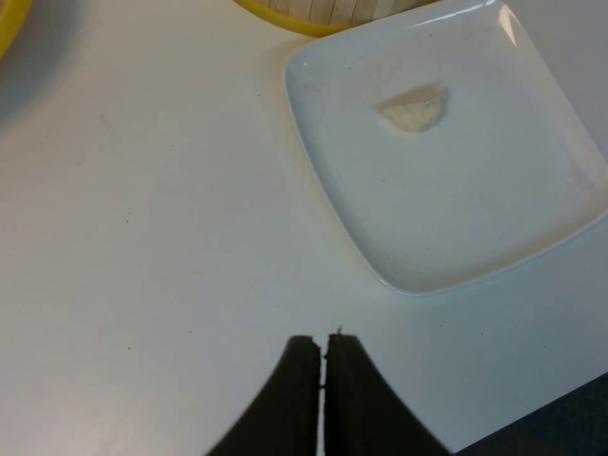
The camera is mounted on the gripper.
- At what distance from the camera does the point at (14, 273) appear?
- Maybe 40.3 cm.
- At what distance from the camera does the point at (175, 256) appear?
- Maybe 42.0 cm.
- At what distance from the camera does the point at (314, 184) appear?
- Maybe 45.0 cm.
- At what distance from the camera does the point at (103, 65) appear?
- Maybe 46.5 cm.
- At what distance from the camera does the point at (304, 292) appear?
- Maybe 42.3 cm.
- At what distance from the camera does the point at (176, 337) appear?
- Maybe 40.2 cm.
